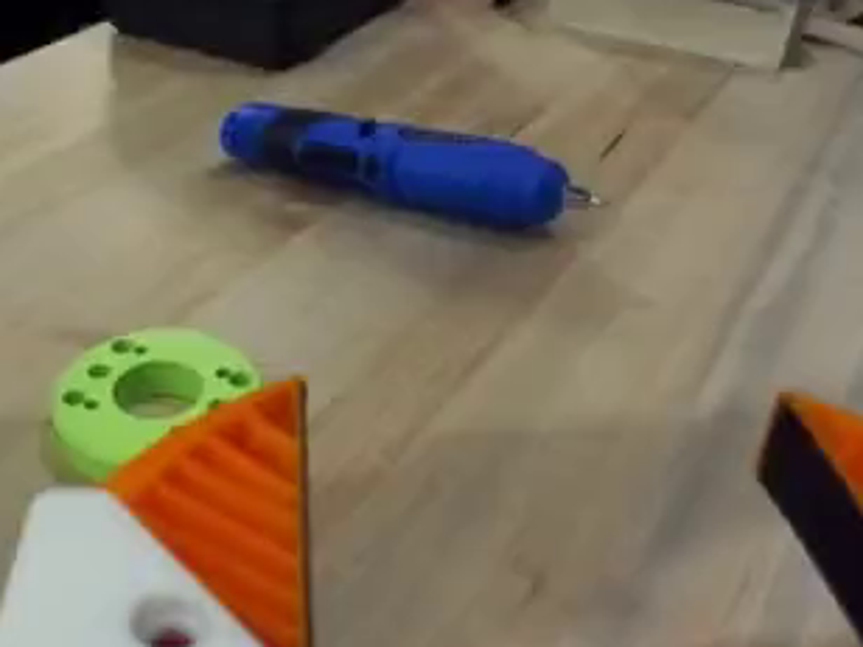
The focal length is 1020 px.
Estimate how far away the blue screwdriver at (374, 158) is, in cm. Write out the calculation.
Actual size ≈ 22.6 cm
Edge pixels: (222, 128), (598, 203)
Size in pixels = √((598 - 222)² + (203 - 128)²) = 383 px
Depth = focal length · actual size / size in pixels = 1020 · 22.6 / 383 = 60.2 cm
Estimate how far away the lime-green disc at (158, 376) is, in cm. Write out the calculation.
Actual size ≈ 8.4 cm
Edge pixels: (54, 439), (218, 341)
Size in pixels = √((218 - 54)² + (439 - 341)²) = 191 px
Depth = focal length · actual size / size in pixels = 1020 · 8.4 / 191 = 44.9 cm
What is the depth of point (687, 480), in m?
0.417
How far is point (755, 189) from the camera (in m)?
0.620
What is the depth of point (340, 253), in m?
0.553
